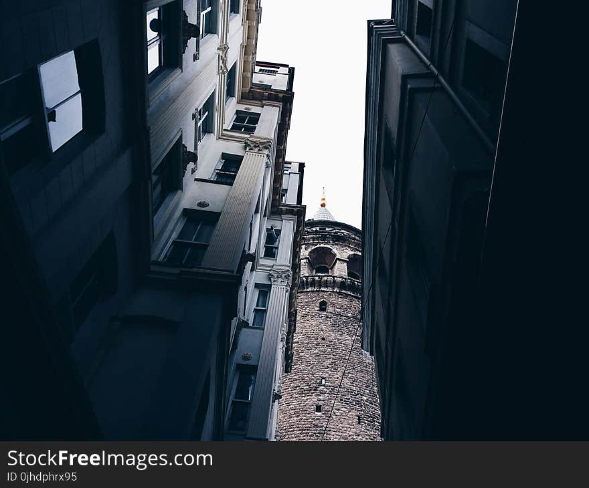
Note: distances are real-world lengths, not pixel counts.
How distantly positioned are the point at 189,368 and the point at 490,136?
735 centimetres

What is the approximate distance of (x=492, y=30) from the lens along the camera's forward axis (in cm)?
740

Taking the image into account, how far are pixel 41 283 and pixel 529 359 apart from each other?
18.4ft

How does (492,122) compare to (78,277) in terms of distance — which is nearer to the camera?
(492,122)

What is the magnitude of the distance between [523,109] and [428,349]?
205 inches

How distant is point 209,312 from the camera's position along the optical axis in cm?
1220

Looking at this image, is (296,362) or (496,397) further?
(296,362)

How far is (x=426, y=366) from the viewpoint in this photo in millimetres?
9352

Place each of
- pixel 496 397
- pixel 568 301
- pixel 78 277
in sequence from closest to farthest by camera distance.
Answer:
pixel 568 301
pixel 496 397
pixel 78 277

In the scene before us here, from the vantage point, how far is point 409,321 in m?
11.0

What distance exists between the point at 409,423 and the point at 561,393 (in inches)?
247

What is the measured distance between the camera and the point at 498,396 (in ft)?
22.2

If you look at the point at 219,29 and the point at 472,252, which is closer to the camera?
the point at 472,252

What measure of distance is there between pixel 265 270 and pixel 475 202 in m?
19.5

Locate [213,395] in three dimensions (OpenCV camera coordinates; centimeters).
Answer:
(-213, 400, 1370)

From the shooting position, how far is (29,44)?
7324 millimetres

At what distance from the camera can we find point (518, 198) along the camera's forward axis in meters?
5.11

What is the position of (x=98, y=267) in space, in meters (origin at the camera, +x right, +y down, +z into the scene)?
(-4.25, 0.50, 11.27)

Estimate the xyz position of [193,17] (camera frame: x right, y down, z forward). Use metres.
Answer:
(-3.24, -7.23, 16.58)

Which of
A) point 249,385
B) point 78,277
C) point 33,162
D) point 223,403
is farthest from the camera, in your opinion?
point 249,385

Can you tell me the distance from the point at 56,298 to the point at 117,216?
9.55 feet

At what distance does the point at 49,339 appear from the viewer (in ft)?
19.9

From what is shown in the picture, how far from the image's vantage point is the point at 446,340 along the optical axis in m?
7.29
